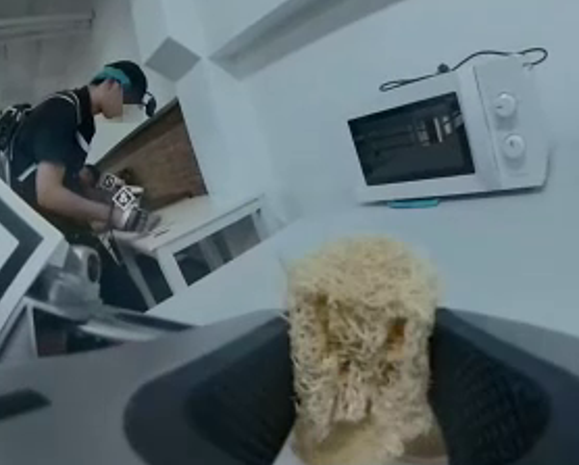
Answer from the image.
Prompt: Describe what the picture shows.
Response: A dark gripper holds a pale yellow, stringy block in front of a white surface with a microwave on it, while a person in a cap works at a table on the left.

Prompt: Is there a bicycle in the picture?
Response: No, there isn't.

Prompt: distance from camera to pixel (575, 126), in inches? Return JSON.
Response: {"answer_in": 25.5}

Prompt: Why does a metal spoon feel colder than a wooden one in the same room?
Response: Metal conducts heat away from your hand faster than wood does.

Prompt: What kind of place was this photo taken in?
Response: It was taken indoors, in a room with white walls and white tables.

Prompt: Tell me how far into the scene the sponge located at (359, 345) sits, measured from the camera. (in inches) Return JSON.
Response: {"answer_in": 4.1}

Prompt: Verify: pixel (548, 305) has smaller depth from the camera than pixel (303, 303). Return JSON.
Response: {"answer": false}

